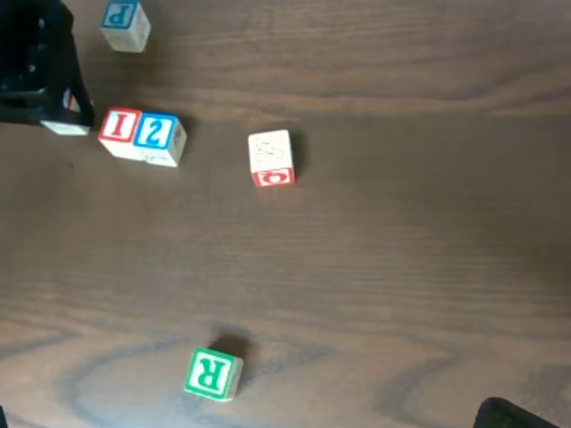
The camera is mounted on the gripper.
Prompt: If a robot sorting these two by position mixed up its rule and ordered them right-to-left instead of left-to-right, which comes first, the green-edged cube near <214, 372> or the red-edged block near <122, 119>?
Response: The green-edged cube.

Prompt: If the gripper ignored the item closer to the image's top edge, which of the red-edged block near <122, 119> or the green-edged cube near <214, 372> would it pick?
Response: The green-edged cube.

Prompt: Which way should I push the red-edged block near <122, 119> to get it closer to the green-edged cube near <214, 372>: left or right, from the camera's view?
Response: Right.

